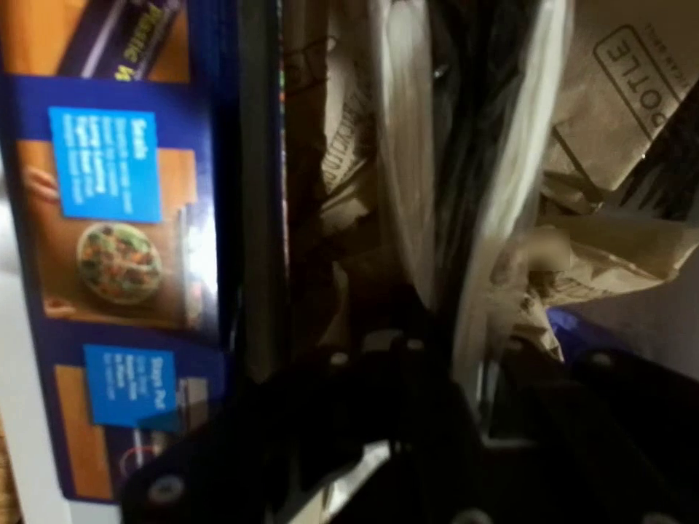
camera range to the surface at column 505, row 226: 130 mm
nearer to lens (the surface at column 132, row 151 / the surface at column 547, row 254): The surface at column 132, row 151
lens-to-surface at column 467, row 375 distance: 135 mm
